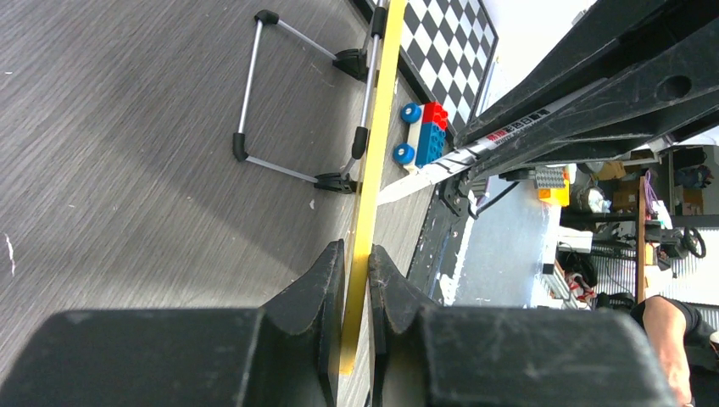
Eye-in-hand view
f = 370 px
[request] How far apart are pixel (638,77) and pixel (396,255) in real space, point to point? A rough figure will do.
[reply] roughly 39 centimeters
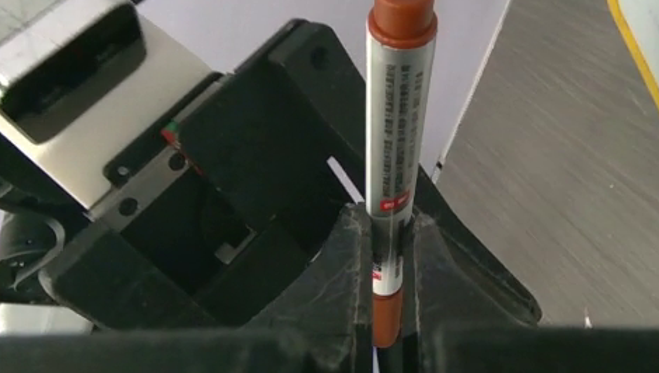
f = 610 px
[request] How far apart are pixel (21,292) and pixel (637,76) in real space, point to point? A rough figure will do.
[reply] roughly 49 centimeters
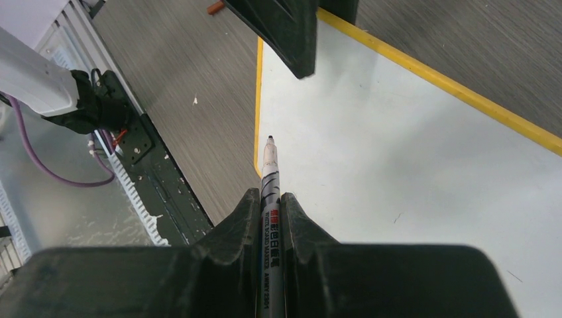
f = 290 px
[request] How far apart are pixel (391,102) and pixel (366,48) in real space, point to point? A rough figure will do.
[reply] roughly 4 centimeters
